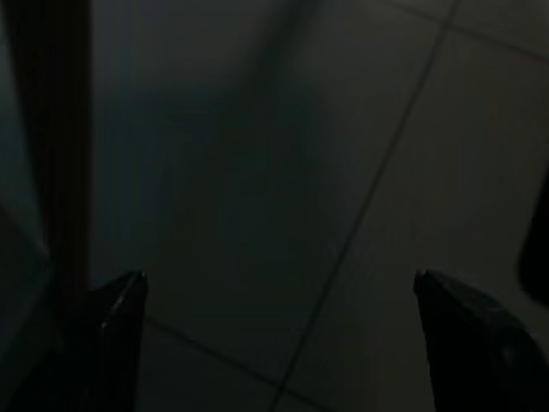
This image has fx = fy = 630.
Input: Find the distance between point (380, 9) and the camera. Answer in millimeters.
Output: 971mm
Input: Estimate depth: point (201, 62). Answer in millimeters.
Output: 920mm
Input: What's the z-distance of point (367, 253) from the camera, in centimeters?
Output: 81.1cm
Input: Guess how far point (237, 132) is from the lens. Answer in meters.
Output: 0.876m
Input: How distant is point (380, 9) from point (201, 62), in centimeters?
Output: 28.9cm
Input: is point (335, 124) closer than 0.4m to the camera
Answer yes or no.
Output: no
